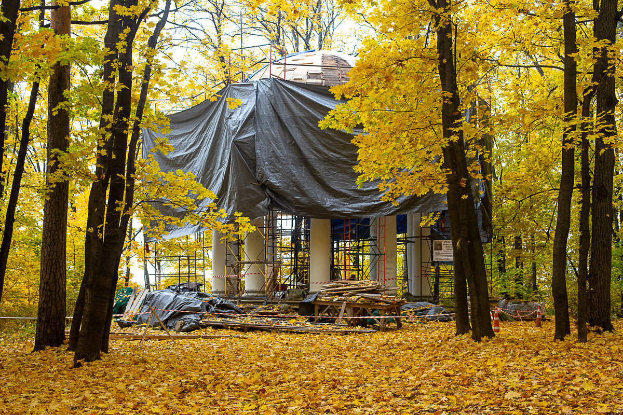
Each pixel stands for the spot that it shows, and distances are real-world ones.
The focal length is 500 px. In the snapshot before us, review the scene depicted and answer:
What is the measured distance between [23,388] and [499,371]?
20.2ft

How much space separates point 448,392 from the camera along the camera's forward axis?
18.8ft

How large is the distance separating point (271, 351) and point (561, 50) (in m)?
8.51

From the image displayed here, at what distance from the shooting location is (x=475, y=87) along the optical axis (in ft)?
34.1

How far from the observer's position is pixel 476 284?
961 cm

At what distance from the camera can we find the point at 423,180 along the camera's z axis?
9742 mm

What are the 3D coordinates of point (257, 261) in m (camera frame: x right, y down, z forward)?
(-2.18, 2.16, 20.20)

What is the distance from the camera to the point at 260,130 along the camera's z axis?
17703 mm

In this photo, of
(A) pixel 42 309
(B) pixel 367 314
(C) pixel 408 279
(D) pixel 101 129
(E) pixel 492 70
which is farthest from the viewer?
(C) pixel 408 279

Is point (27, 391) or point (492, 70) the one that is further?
point (492, 70)

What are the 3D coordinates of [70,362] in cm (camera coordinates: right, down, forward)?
(-399, 257, 831)

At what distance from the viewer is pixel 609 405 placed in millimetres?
4715

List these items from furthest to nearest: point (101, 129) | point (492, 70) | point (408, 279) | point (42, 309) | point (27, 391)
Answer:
point (408, 279) > point (492, 70) > point (42, 309) > point (101, 129) > point (27, 391)

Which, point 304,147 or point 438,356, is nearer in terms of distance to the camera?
point 438,356

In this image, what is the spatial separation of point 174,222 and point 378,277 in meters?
11.8

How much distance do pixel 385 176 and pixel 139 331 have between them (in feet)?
25.8

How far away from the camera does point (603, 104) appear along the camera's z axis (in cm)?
978

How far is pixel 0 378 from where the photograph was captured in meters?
7.16

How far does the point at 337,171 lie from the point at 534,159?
21.5 ft

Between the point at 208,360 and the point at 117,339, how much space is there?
428 cm

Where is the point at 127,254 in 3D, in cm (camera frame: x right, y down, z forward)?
(-920, 236, 2517)

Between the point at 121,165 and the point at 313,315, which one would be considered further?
the point at 313,315

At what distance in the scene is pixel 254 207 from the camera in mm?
17219
